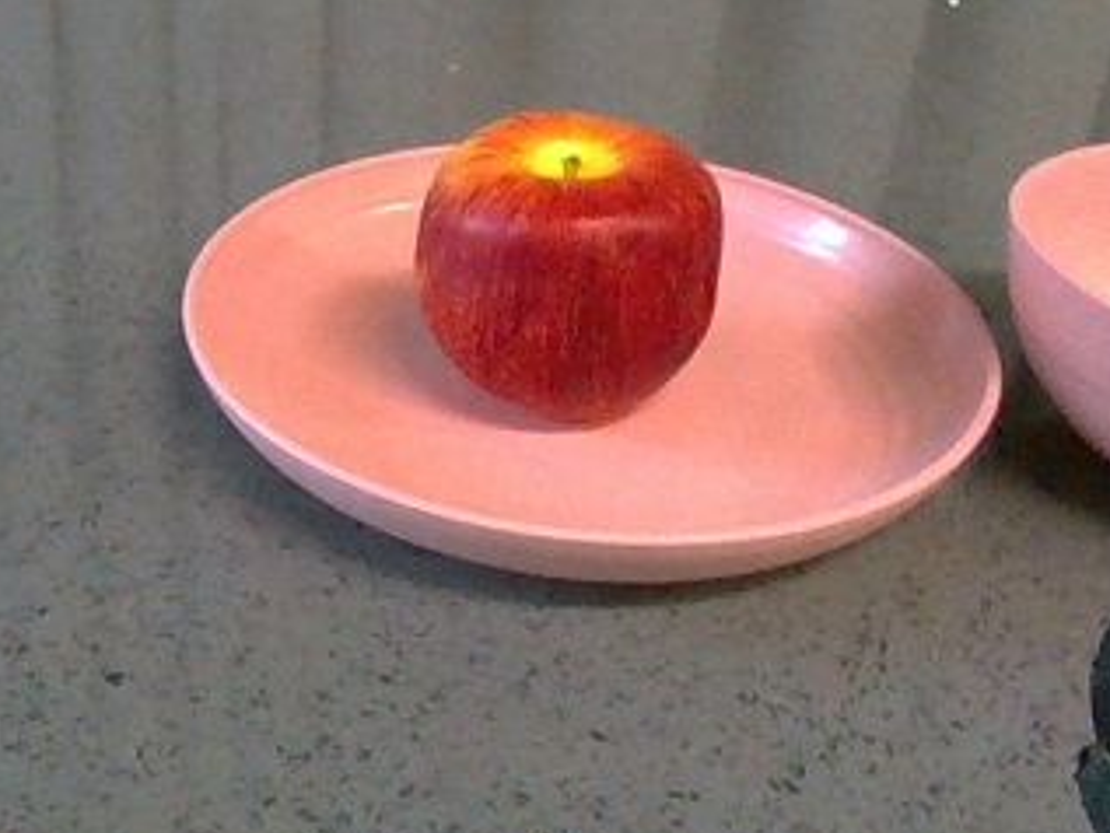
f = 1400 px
Prompt: Sliding the plate at pixel (292,376) straight sideways out of the frame, which way is the shorter trip, left or right?
Response: left

Prompt: If the plate at pixel (292,376) were pushed to the right in the image, would it end up nearer the photo's centre?
Response: yes

